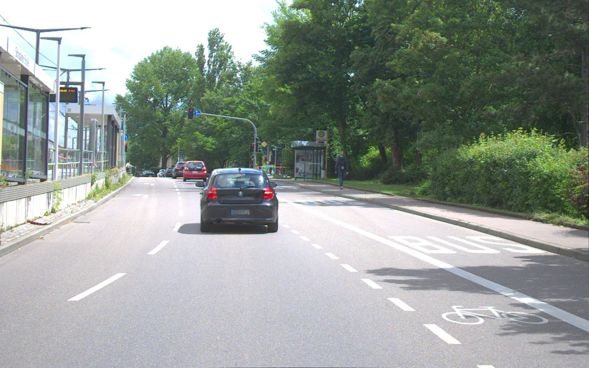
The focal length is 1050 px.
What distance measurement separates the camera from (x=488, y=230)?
78.6 ft

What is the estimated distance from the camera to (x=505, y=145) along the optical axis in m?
32.9

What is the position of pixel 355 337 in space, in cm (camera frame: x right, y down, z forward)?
(55, 138, 932)

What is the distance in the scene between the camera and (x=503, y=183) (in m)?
30.9

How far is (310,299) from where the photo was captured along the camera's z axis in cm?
1195

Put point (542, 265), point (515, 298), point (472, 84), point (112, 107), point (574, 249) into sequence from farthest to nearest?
1. point (112, 107)
2. point (472, 84)
3. point (574, 249)
4. point (542, 265)
5. point (515, 298)

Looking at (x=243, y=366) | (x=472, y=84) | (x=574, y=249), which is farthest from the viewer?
(x=472, y=84)

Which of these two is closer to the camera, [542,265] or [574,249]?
[542,265]

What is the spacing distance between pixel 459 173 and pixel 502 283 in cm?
2219

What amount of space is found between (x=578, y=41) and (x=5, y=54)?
22.4 meters

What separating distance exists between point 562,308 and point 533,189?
17224mm

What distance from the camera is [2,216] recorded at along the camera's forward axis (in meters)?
19.3

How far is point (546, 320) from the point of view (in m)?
10.5

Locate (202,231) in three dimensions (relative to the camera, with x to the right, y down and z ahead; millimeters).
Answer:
(-2025, 1146, 23782)

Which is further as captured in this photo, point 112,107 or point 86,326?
point 112,107

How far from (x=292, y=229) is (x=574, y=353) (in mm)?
15898

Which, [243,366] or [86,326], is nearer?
[243,366]

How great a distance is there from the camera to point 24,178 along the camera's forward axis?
72.7ft

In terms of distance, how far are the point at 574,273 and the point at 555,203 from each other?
1216 cm

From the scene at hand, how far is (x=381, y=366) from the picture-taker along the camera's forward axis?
8111 mm

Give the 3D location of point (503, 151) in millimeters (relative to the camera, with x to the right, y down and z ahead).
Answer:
(6203, -826, 30912)

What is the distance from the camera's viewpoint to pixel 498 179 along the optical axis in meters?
31.0

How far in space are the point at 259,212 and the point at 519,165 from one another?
10.2 m
